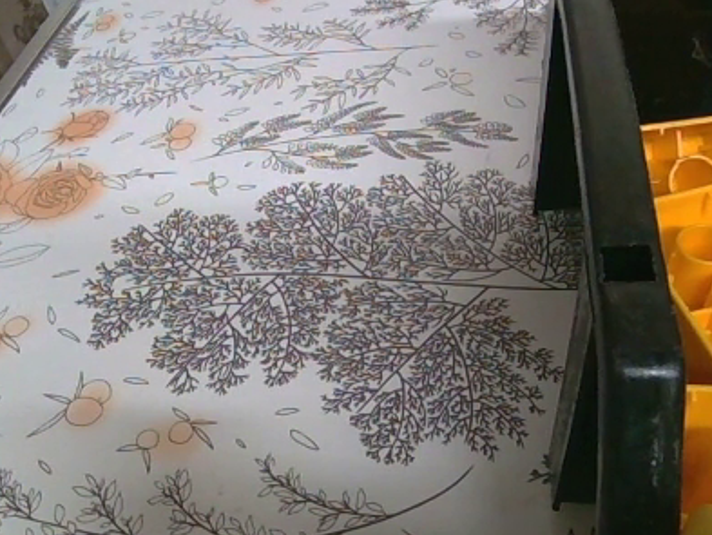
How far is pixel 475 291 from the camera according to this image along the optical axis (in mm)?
202

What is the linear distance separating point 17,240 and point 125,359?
0.07 metres

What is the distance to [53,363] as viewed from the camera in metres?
0.20

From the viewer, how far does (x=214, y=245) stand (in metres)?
0.23

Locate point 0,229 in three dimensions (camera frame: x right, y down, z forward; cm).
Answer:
(-12.7, -1.4, 24.5)

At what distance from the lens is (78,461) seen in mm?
180

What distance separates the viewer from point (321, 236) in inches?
8.80

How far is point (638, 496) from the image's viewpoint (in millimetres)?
96

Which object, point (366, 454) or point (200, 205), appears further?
point (200, 205)

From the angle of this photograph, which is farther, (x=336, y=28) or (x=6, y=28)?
(x=6, y=28)

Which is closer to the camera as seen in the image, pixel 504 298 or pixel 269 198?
pixel 504 298

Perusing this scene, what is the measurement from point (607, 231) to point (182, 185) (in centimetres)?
17.4

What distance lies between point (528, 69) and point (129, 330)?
0.561 feet

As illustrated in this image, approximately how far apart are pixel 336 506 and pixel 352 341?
0.155 ft

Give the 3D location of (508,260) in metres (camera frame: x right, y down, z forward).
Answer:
(0.044, -0.002, 0.208)

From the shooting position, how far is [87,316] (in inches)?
8.39

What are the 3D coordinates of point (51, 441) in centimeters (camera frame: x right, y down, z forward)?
(-8.3, 4.7, 18.5)

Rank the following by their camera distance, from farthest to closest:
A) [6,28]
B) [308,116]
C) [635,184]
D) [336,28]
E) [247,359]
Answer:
[6,28] → [336,28] → [308,116] → [247,359] → [635,184]

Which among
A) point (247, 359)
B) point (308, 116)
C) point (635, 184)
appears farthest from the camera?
point (308, 116)

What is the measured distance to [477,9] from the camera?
299 millimetres

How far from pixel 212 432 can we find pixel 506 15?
0.21 m

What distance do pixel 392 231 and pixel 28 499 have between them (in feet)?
0.42

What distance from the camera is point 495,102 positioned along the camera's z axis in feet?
0.84
